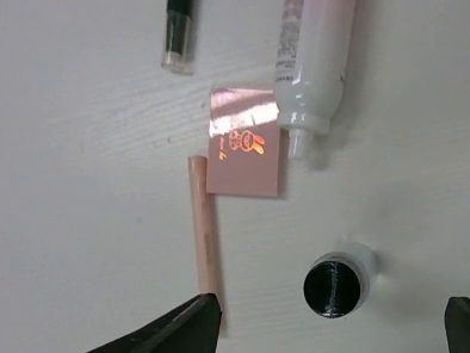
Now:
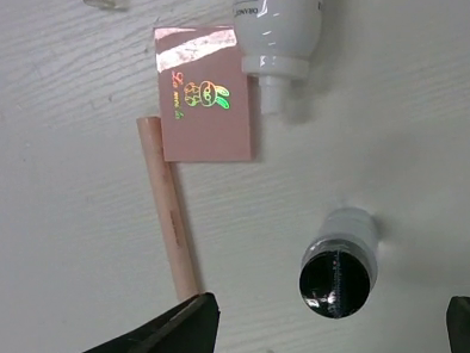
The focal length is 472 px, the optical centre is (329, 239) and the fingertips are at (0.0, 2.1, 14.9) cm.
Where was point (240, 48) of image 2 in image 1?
[277, 106]
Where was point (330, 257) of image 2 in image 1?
[329, 266]
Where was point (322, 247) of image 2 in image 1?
[324, 259]
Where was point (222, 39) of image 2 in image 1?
[263, 100]
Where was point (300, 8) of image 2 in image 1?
[326, 79]
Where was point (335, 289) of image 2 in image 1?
[332, 292]
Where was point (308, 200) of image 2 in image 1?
[321, 234]
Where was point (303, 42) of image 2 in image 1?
[327, 105]
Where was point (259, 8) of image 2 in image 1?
[294, 77]
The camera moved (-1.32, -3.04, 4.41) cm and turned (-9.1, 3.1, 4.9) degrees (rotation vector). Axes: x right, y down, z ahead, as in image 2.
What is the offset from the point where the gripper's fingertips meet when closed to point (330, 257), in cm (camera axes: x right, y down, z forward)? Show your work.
Match in image 1: (329, 266)
Lens distortion: small
Corrected for the turn = (329, 266) rotated by (9.1, -3.1, -4.9) degrees = (302, 192)
Parallax in y = 192 - 257 = -65 px
Pixels from centre = 192 - 239 = -47 px
Depth = (focal length * move down - pixels from centre * move ahead) / parallax = (472 * (-3.04) - (-47) * 4.41) / (-65) = (-1434.88 - (-207.27)) / (-65) = -1227.61 / (-65) = 18.9 cm
Right of the camera = (x - centre x) * depth / focal length = (330 - 329) * 18.9 / 472 = 0.0 cm
Down from the camera = (y - centre y) * depth / focal length = (257 - 239) * 18.9 / 472 = 0.7 cm
Offset = (right, down, depth) - fingertips = (0.0, 0.7, 18.9) - (0.0, 2.1, 14.9) = (0.0, -1.4, 4.0) cm
Between the fingers? no
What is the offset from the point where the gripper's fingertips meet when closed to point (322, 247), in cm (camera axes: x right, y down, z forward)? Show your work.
Match in image 1: (324, 259)
Lens distortion: small
Corrected for the turn = (324, 259) rotated by (9.1, -3.1, -4.9) degrees = (297, 185)
Parallax in y = 185 - 247 = -62 px
Pixels from centre = 185 - 239 = -54 px
Depth = (focal length * move down - pixels from centre * move ahead) / parallax = (472 * (-3.04) - (-54) * 4.41) / (-62) = (-1434.88 - (-238.14)) / (-62) = -1196.74 / (-62) = 19.3 cm
Right of the camera = (x - centre x) * depth / focal length = (322 - 329) * 19.3 / 472 = -0.3 cm
Down from the camera = (y - centre y) * depth / focal length = (247 - 239) * 19.3 / 472 = 0.3 cm
Offset = (right, down, depth) - fingertips = (-0.3, 0.3, 19.3) - (0.0, 2.1, 14.9) = (-0.3, -1.8, 4.4) cm
Between the fingers? no
